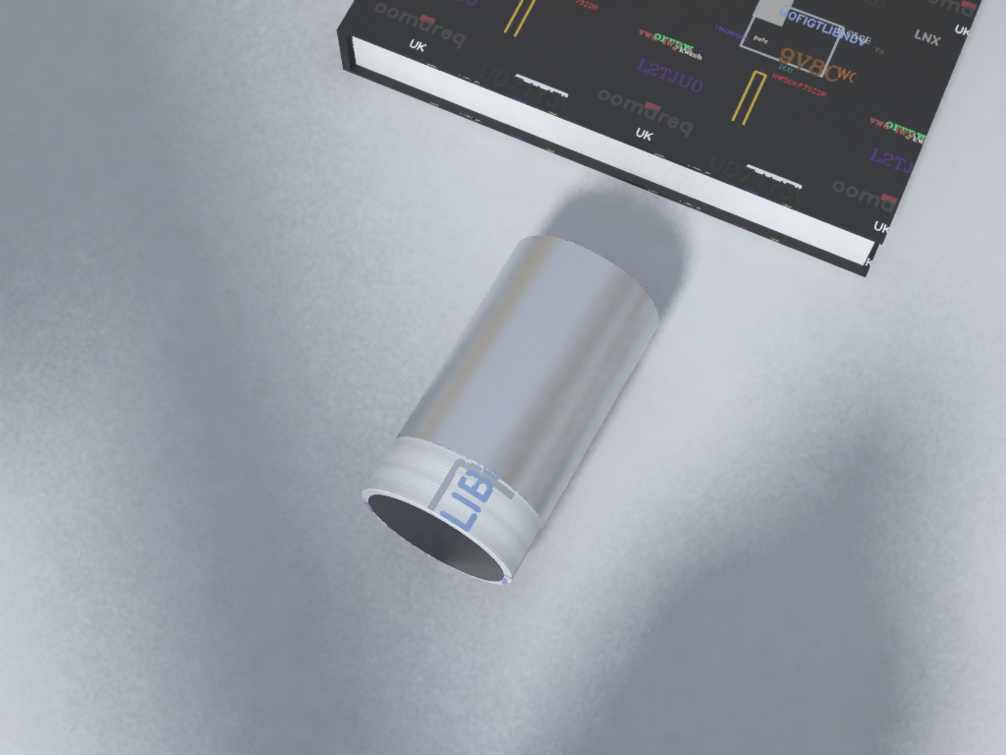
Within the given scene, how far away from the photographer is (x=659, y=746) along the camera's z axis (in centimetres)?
29.2

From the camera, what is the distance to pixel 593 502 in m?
0.31

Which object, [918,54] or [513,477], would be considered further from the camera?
[918,54]

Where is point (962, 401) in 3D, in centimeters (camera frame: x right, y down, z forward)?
(9.6, 0.5, 31.9)

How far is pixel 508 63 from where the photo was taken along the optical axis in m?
0.33

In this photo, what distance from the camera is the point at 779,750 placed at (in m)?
0.29

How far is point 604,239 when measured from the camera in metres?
0.33

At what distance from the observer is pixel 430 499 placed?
0.28 meters

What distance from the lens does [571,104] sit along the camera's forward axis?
0.33 m

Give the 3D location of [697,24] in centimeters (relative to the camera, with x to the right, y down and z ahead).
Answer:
(4.2, -7.7, 33.4)

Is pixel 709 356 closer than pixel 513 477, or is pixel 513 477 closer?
pixel 513 477

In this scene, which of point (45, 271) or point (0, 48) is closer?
point (45, 271)

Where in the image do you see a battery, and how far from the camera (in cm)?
[513,408], 28.3 cm

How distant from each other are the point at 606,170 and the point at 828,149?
0.05m

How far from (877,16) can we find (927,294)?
62mm

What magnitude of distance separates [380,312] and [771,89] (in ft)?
0.32

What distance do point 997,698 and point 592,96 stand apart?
14.7cm

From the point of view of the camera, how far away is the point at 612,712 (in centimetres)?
29.4
